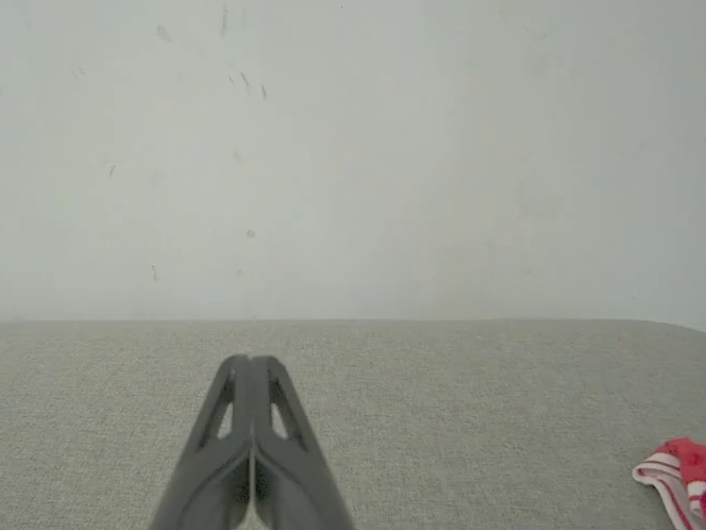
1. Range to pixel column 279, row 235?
about 590 mm
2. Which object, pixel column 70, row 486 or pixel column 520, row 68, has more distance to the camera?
pixel column 520, row 68
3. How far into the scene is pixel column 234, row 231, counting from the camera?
about 586 mm
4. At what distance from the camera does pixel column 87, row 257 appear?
about 594 mm
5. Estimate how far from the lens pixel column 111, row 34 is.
about 497 mm
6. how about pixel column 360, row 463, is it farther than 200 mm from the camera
yep
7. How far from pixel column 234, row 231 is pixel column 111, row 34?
about 234 mm
